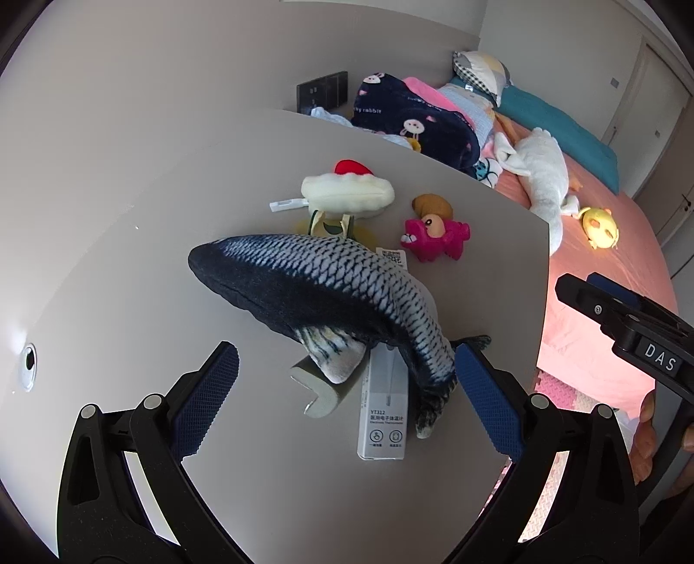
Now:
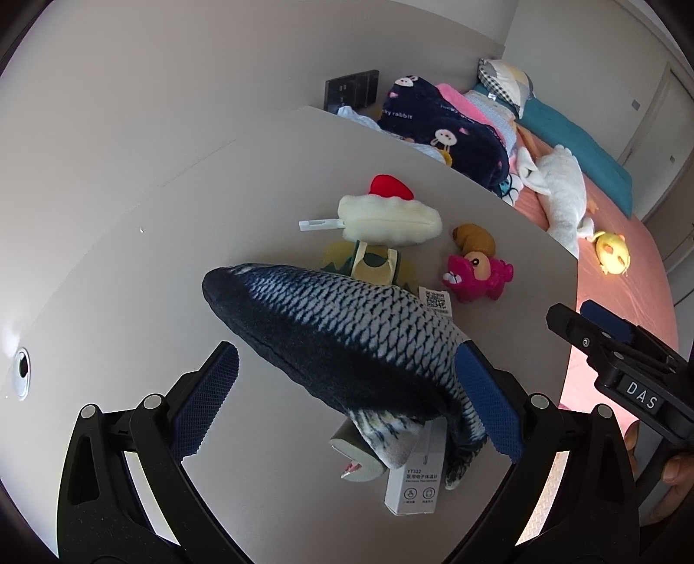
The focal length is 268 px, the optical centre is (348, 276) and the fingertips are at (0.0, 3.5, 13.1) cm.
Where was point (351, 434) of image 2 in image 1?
[307, 363]
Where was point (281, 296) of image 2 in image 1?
[247, 250]
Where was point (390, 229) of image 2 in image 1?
[346, 200]
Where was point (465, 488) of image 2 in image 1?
[437, 436]
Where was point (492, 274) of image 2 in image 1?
[446, 232]
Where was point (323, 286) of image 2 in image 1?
[281, 240]
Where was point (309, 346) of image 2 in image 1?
[266, 282]
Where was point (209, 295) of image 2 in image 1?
[192, 263]
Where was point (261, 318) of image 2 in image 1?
[231, 268]
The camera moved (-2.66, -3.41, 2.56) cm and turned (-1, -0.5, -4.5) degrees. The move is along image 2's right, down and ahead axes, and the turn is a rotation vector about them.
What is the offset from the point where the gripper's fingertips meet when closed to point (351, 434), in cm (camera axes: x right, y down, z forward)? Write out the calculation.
Same point in image 1: (307, 363)
Lens distortion: too large to triangulate
Depth ≈ 11.4 cm
Right of the camera ≈ 0.2 cm
Down from the camera ≈ 7.7 cm
From the fingertips = (right, down, depth) - fingertips = (0.2, 7.7, 11.4) - (0.0, 3.5, 13.1) = (0.2, 4.2, -1.7) cm
If I closed now, would that point be between the fingertips? no
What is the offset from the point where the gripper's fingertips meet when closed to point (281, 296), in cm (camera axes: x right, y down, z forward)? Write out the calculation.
Same point in image 1: (247, 250)
Lens distortion: small
With the camera's turn undone = (247, 250) rotated by (1, 0.5, 4.5) degrees = (252, 238)
Parallax in y = 238 - 296 = -58 px
Pixels from centre = 238 - 276 = -38 px
Depth = (focal length * move down - pixels from centre * move ahead) / parallax = (268 * (-3.41) - (-38) * 2.56) / (-58) = (-913.88 - (-97.28)) / (-58) = -816.6 / (-58) = 14.1 cm
Right of the camera = (x - centre x) * depth / focal length = (281 - 348) * 14.1 / 268 = -3.5 cm
Down from the camera = (y - centre y) * depth / focal length = (296 - 276) * 14.1 / 268 = 1.1 cm
From the fingertips = (right, down, depth) - fingertips = (-3.5, 1.1, 14.1) - (0.0, 3.5, 13.1) = (-3.5, -2.4, 1.0) cm
If I closed now, would that point be between the fingertips? no
